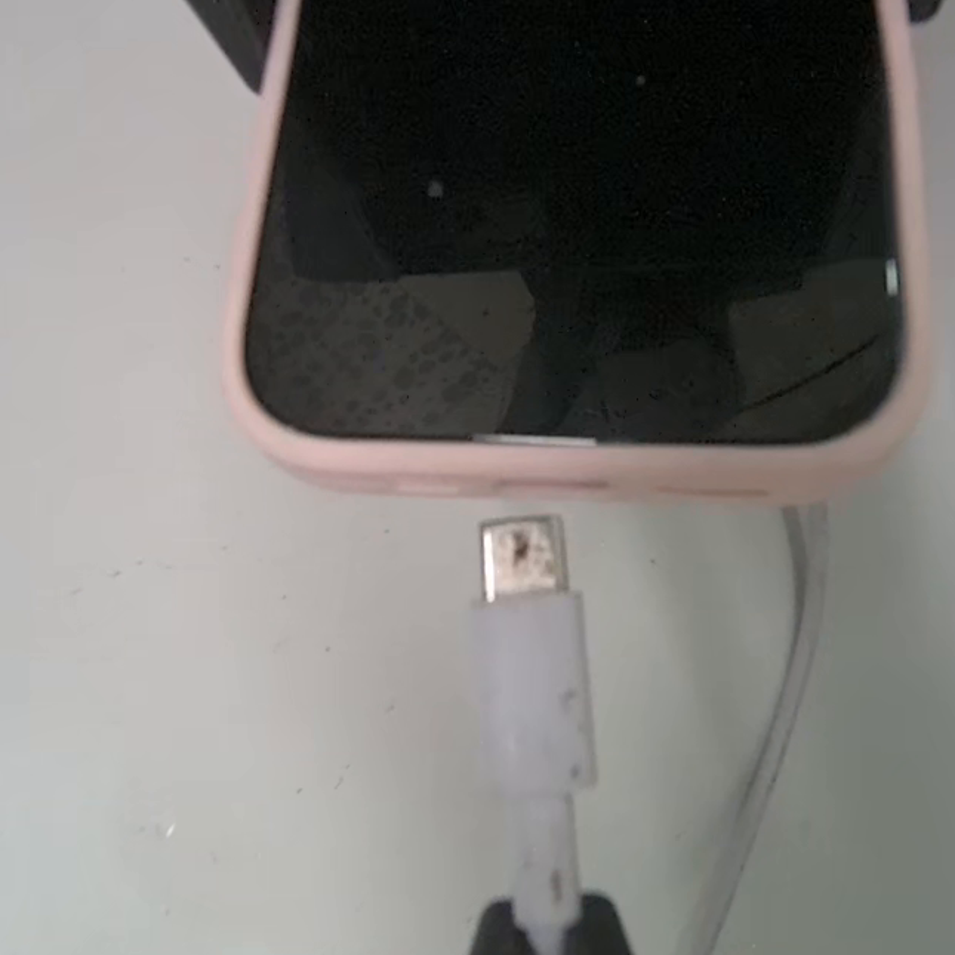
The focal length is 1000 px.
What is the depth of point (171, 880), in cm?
17.8
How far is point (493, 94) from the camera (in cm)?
10.5
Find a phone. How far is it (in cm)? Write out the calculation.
Location: (585, 219)
Edge pixels: (277, 11), (903, 11)
Apparent size = 903 - 277 = 626 px
Actual size ≈ 6.7 cm
Distance from the camera = focal length · actual size / apparent size = 1000 · 6.7 / 626 = 10.7 cm
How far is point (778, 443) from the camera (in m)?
0.09
